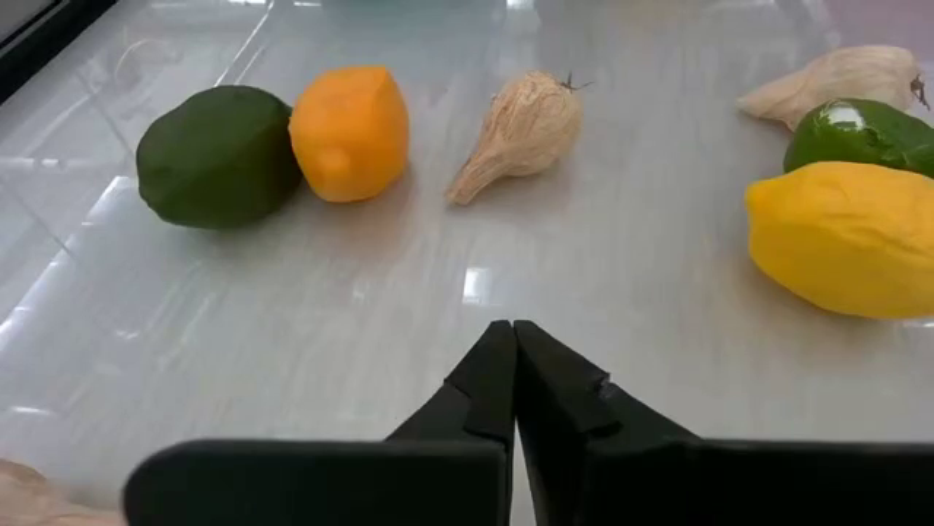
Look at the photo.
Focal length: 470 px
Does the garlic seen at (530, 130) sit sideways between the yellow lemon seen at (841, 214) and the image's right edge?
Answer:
no
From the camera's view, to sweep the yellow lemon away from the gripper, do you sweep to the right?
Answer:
yes
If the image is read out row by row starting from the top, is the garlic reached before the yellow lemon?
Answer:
yes
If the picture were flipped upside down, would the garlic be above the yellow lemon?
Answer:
no
